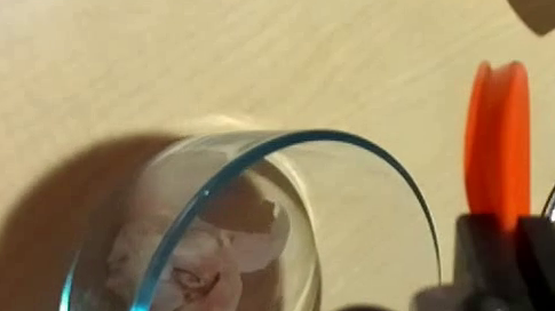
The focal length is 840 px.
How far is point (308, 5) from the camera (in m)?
0.382
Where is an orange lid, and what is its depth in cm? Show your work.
Location: (499, 127)
Endpoints: (465, 146), (529, 146)
Span in the image = 529 - 465 = 64 px
Physical span: about 1.3 cm
Depth = focal length * physical span / span in the image = 840 * 1.3 / 64 = 17.1 cm
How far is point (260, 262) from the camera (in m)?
0.364
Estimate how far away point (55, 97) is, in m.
0.306
